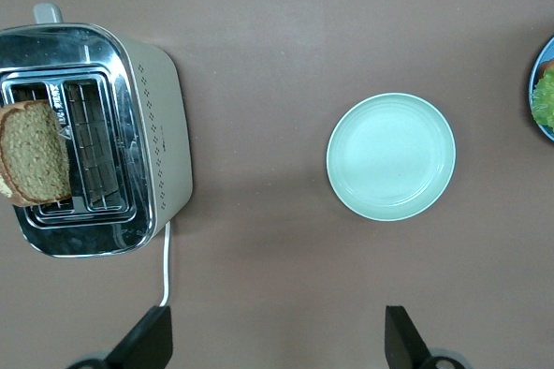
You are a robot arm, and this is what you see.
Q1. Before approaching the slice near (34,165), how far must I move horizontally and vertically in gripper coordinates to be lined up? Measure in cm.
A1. 26.3 cm left, then 5.6 cm up

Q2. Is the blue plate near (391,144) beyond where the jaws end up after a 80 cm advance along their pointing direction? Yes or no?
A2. no

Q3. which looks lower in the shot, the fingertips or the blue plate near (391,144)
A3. the fingertips

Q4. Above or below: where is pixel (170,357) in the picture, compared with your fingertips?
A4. below

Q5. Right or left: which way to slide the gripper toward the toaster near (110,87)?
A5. left

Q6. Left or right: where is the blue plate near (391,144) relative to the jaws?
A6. right

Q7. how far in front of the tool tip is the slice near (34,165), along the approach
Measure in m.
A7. 0.206 m

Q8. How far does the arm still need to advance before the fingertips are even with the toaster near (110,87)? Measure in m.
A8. 0.215 m

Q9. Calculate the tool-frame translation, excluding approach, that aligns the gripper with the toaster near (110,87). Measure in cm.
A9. 18.5 cm left, then 13.4 cm up

